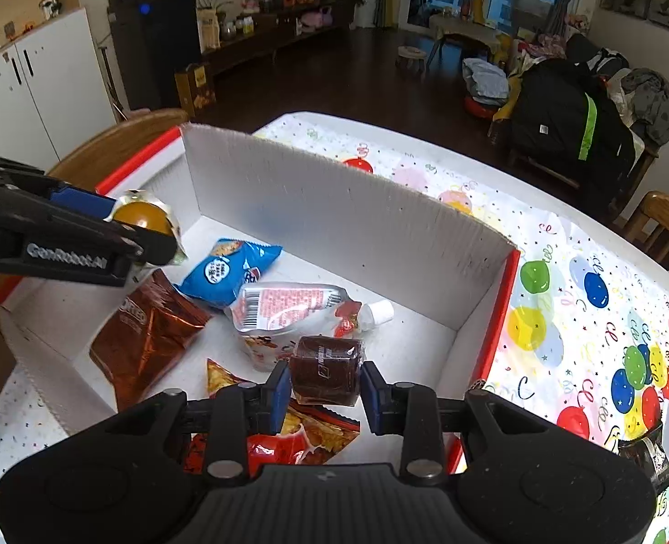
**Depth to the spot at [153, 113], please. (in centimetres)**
Roughly 43.9 centimetres.

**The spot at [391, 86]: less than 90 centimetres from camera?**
no

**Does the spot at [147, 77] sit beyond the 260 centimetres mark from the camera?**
no

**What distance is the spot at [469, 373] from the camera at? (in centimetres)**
Estimated at 15.4 centimetres.

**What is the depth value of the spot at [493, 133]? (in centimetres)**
178.2 centimetres from the camera.

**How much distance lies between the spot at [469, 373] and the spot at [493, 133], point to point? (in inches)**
About 81.3 inches.

